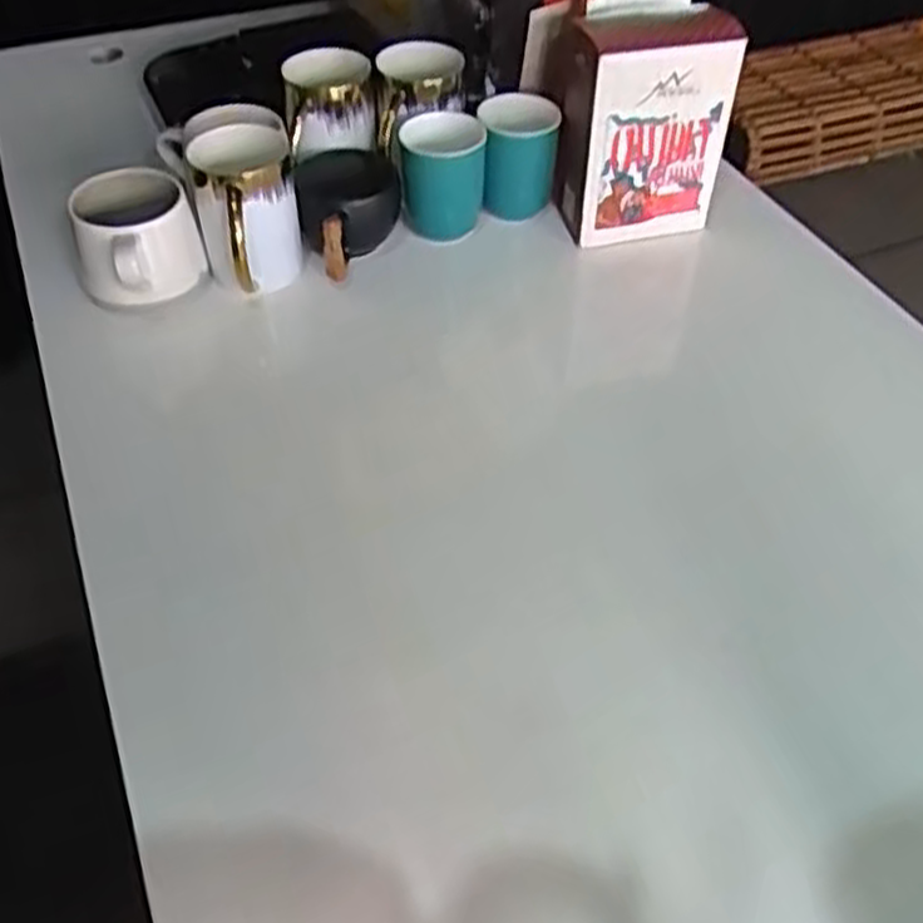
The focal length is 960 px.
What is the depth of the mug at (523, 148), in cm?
77.6
